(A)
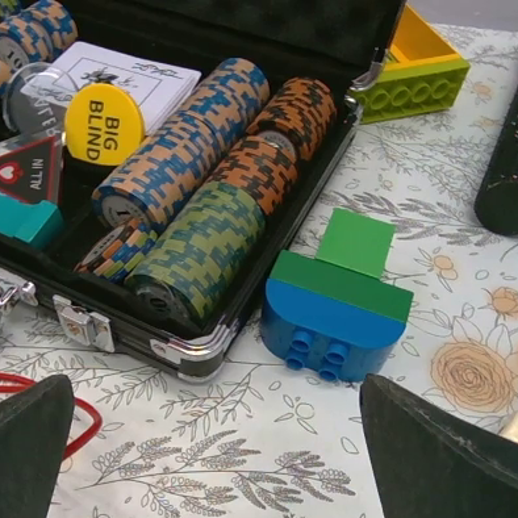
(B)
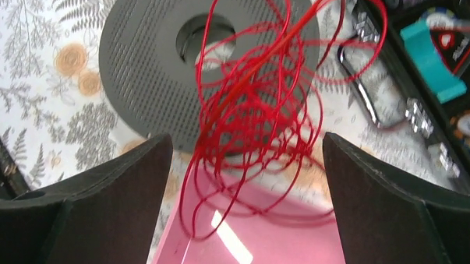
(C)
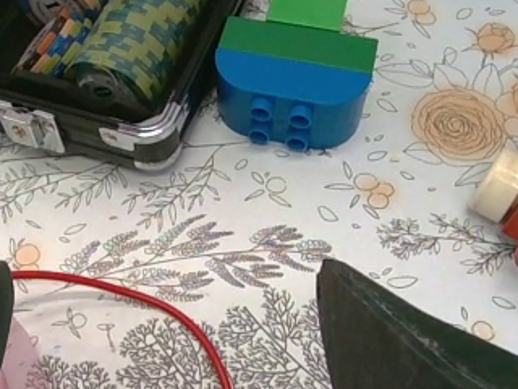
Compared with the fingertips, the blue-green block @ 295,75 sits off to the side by 5.1cm to the right.
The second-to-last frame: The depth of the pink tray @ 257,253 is 28.0cm.
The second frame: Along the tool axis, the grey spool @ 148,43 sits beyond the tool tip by 13.5cm.
